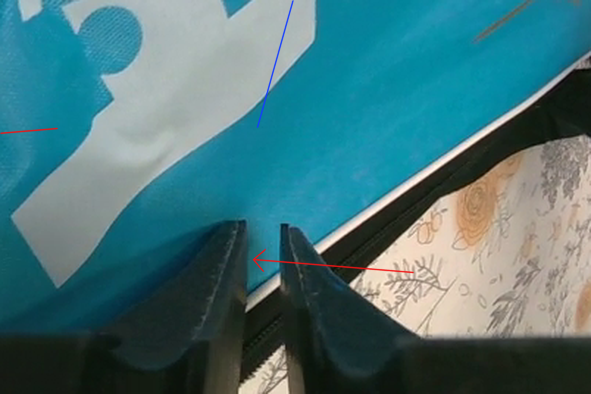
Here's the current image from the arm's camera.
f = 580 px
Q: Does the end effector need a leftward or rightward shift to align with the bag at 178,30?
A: Left, I think.
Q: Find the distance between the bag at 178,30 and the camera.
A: About 4 inches.
